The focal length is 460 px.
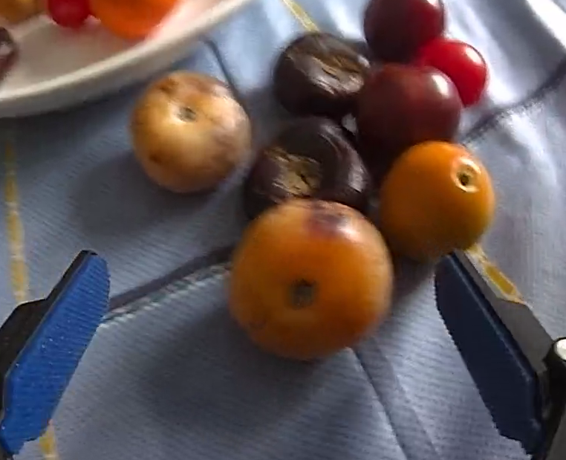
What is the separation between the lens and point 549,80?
0.602ft

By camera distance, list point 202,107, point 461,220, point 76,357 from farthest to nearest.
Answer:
point 202,107, point 461,220, point 76,357

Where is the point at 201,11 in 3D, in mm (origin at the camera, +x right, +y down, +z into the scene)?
(-40, -106, 204)

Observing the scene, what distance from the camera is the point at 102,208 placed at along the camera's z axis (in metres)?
0.164

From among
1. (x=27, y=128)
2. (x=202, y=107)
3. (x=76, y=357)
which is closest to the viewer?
(x=76, y=357)

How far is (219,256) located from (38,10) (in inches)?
7.15

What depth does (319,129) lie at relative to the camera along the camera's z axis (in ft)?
0.498

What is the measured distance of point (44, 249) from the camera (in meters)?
0.157

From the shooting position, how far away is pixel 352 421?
12.5 centimetres

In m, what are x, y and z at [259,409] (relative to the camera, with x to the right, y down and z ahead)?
(-0.006, 0.054, 0.129)

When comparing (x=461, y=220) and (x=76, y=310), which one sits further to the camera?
(x=461, y=220)

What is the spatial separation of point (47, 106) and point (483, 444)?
0.628 feet

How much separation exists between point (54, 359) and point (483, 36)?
0.228 meters

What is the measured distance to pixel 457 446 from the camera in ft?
0.382

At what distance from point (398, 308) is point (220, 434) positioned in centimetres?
6.6

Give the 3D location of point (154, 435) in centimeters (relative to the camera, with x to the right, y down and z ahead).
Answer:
(-3.7, 6.4, 12.6)

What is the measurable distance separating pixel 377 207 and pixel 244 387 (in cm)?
7.2

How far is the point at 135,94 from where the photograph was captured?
0.189 m

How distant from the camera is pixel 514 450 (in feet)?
0.368

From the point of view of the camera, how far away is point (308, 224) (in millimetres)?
115

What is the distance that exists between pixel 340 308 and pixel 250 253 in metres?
0.027

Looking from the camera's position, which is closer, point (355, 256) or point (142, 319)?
point (355, 256)
